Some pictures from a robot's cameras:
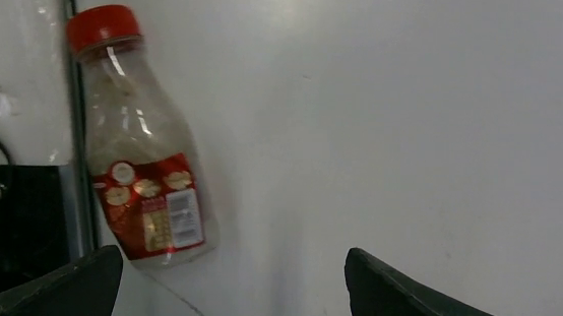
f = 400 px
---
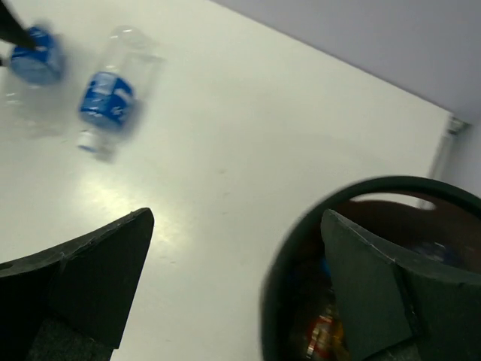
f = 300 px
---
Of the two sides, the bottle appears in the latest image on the left.
